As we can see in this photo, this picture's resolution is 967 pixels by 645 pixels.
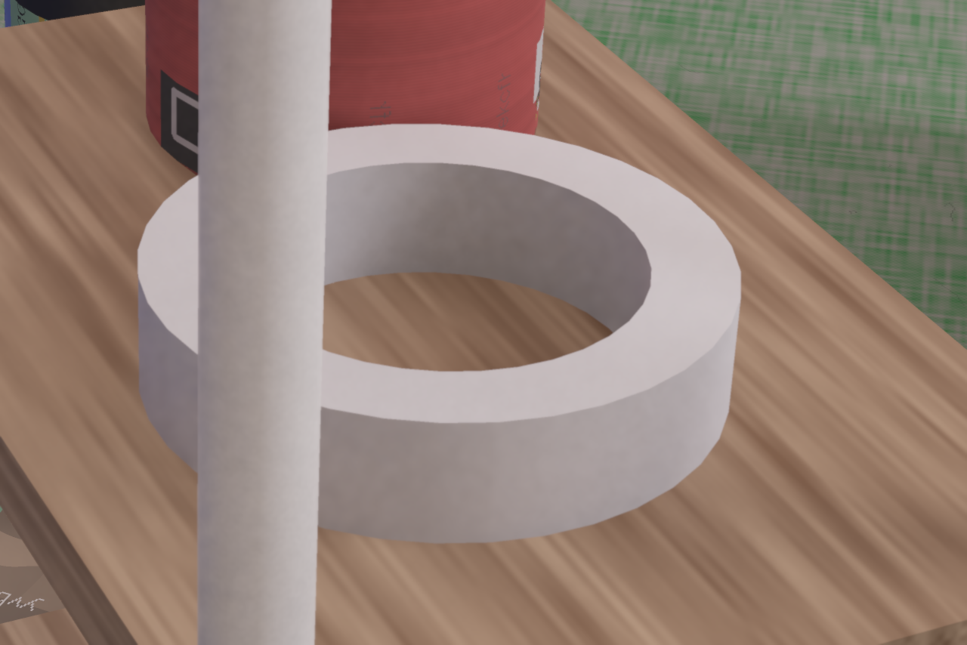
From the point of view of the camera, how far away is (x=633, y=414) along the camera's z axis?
0.512 meters

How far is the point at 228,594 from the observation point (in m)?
0.418

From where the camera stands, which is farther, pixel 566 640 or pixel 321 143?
pixel 566 640

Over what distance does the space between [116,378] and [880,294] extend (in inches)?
5.91

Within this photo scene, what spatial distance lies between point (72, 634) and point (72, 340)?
0.676 ft

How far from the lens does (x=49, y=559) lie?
520 millimetres

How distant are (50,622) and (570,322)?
23.1cm

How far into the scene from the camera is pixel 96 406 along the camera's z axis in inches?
21.38

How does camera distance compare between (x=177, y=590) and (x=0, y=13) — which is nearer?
(x=177, y=590)

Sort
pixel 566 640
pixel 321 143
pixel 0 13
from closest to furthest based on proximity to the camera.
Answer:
pixel 321 143
pixel 566 640
pixel 0 13

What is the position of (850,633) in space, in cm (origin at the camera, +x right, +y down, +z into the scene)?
(6.0, 5.1, 49.5)

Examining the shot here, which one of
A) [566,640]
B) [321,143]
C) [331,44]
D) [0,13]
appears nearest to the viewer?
[321,143]

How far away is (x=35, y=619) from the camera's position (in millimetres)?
758

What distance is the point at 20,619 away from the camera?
0.757m

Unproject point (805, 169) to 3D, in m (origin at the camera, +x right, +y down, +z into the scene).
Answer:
(0.109, -0.052, 1.027)

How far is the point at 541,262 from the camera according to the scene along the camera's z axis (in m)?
0.583

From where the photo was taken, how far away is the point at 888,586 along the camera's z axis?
0.507 m

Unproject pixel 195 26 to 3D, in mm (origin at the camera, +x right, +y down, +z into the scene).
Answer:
(-56, -58, 592)

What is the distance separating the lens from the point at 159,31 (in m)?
0.605

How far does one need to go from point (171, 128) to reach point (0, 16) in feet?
1.661

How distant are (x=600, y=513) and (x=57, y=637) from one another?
0.881 feet

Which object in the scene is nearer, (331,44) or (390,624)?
(390,624)

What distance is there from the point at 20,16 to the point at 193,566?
11.19 inches
